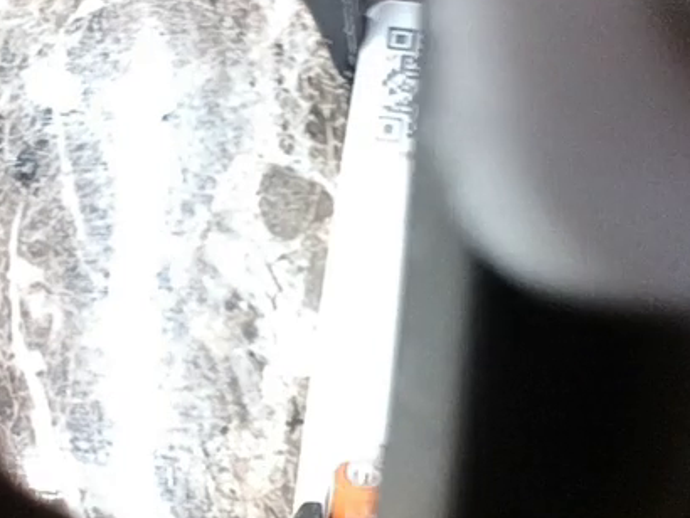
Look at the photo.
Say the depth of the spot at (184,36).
13.1 centimeters

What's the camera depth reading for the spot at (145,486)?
11.9 centimeters

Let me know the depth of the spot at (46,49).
13.1 centimeters

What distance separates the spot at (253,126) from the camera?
12.9 centimeters

